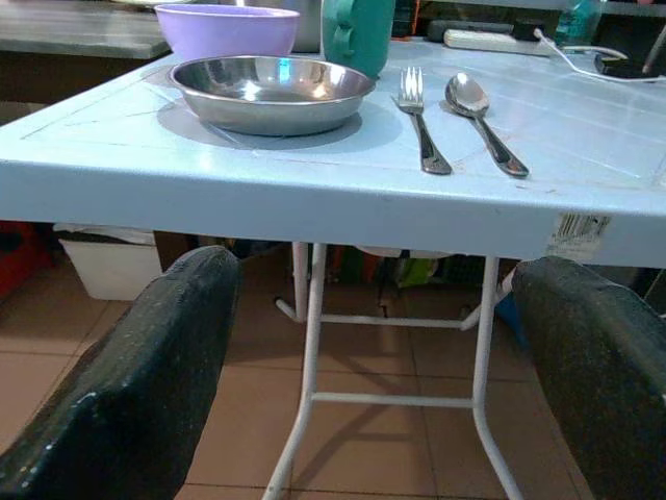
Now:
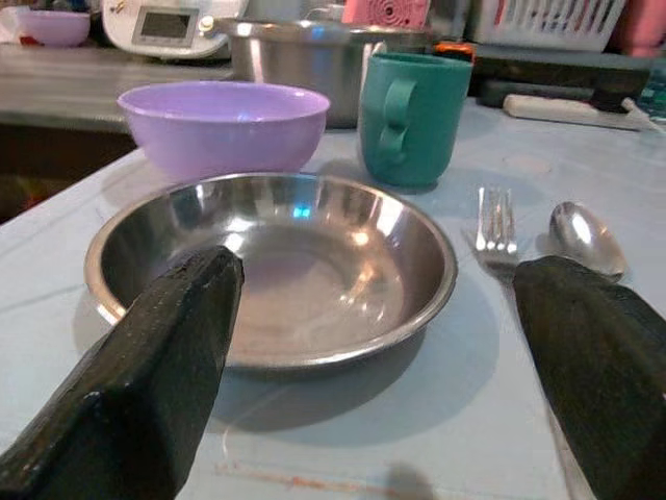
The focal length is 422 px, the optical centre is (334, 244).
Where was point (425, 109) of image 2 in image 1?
[365, 16]
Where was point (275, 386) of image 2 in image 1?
[277, 141]
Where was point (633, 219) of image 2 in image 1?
[511, 95]
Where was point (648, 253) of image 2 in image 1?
[510, 107]
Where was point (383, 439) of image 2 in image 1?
[333, 153]
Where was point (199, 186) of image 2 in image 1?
[220, 57]
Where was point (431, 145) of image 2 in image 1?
[371, 42]
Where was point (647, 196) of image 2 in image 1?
[529, 87]
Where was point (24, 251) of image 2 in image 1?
[110, 100]
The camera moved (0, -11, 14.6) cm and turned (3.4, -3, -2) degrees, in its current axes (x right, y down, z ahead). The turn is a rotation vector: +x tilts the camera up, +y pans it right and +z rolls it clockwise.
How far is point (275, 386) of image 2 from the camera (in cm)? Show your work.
Same point in image 1: (277, 141)
Lens distortion: small
Corrected for the turn = (277, 141) rotated by (-3.4, 3, 2) degrees = (303, 166)
Shift in y = 166 - 386 = -220 px
Pixels from centre = 166 - 244 = -78 px
Depth = (focal length × move down - pixels from centre × move ahead) / shift = (422 × (-11) - (-78) × 14.6) / (-220) = (-4642 - (-1138.8)) / (-220) = -3503.2 / (-220) = 15.9 cm
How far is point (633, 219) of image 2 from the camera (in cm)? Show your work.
Same point in image 1: (511, 95)
Lens distortion: small
Corrected for the turn = (511, 95) rotated by (-3.4, 3, 2) degrees = (539, 126)
Shift in x = 539 - 633 = -94 px
Pixels from centre = 539 - 334 = 205 px
Depth = (focal length × move right - pixels from centre × move ahead) / shift = (422 × 0 - 205 × 14.6) / (-94) = (0 - 2993) / (-94) = -2993 / (-94) = 31.8 cm
